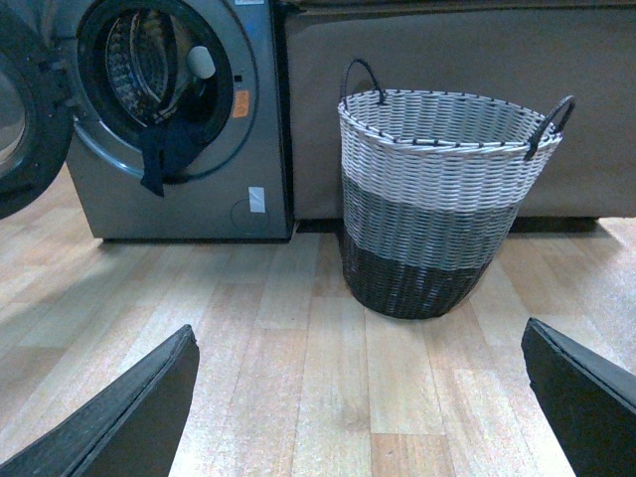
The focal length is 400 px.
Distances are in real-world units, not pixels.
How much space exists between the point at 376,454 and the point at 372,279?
360 mm

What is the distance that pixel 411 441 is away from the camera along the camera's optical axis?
2.136 ft

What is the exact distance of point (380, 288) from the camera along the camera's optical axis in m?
0.88

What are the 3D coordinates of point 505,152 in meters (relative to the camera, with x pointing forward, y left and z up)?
(0.674, -0.320, 0.156)

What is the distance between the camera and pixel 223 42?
0.87 meters

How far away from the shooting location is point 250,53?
34.58 inches

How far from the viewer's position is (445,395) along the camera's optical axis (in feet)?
2.41

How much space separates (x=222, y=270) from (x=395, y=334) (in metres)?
0.49

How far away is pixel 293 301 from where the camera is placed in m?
0.97

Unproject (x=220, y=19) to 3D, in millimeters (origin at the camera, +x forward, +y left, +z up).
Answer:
(848, 212, 484)

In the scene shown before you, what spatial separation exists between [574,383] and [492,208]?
708 millimetres

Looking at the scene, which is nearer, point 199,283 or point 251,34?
point 251,34

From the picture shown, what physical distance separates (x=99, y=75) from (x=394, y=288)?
842mm

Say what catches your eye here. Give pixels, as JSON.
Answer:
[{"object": "machine", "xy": [199, 199]}]

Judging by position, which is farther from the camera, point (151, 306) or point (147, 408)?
point (151, 306)

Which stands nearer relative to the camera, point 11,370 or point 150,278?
point 11,370

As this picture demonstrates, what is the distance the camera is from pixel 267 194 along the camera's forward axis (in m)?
1.05

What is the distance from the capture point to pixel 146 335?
2.882 ft
